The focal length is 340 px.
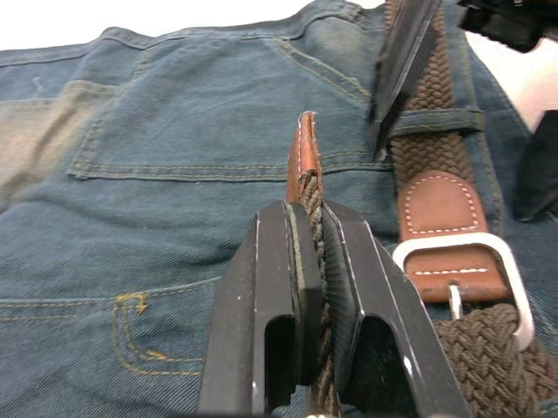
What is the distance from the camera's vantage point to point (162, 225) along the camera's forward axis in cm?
18.6

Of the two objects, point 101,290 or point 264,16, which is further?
point 264,16

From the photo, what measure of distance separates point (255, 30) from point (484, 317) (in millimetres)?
269

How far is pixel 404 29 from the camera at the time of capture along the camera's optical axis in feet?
0.433

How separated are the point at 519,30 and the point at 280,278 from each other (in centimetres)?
15.3

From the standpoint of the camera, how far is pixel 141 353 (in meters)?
0.144

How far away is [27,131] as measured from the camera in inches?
10.87

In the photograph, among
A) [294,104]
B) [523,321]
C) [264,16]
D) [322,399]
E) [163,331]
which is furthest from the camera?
[264,16]

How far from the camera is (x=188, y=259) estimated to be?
16.9 cm

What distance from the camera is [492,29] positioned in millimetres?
148

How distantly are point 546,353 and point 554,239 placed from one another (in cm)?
5.3

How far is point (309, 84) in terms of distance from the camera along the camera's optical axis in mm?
237

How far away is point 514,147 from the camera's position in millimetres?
173

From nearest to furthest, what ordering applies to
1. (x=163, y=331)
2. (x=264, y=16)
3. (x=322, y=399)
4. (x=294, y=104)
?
(x=322, y=399) → (x=163, y=331) → (x=294, y=104) → (x=264, y=16)

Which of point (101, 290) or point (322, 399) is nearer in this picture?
point (322, 399)

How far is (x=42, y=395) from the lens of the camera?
0.145 metres

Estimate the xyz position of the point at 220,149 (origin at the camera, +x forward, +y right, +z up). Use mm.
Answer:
(215, -35, 36)

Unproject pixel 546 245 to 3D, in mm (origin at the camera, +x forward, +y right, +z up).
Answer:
(141, 112, -16)

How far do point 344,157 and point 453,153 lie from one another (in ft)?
0.177

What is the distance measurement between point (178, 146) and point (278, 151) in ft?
0.220

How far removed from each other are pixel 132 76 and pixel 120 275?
19.3 centimetres

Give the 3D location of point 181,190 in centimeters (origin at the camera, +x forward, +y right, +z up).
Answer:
(20.0, -5.5, 1.0)
